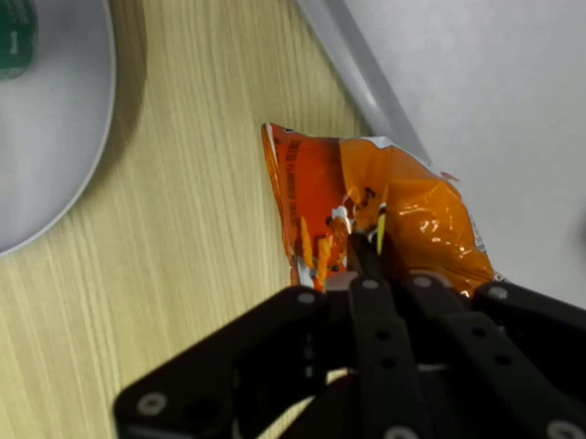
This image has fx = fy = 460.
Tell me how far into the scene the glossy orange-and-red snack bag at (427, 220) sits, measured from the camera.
approximately 15.5 cm
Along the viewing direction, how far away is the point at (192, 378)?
approximately 9.1 cm
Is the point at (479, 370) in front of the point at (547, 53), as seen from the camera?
yes
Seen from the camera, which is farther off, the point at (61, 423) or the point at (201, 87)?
the point at (61, 423)
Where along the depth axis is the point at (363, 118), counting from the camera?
approximately 25.4 cm
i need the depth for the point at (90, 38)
approximately 22.9 cm
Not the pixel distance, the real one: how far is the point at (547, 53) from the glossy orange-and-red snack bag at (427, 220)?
approximately 14.8 cm
